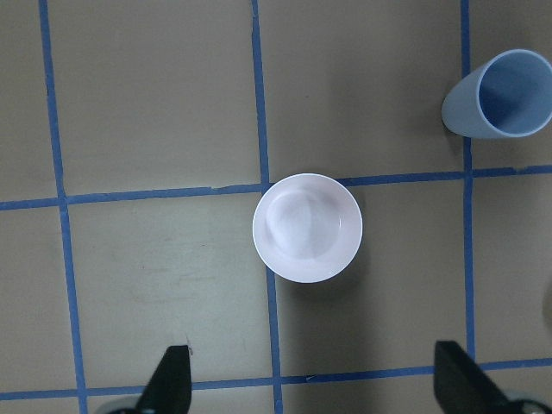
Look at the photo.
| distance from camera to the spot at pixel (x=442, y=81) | 467 mm. |
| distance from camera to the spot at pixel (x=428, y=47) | 463 mm. |
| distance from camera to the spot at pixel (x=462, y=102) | 396 mm. |
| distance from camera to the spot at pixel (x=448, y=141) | 473 mm. |
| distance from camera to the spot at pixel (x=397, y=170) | 475 mm. |
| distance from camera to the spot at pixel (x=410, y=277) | 486 mm. |
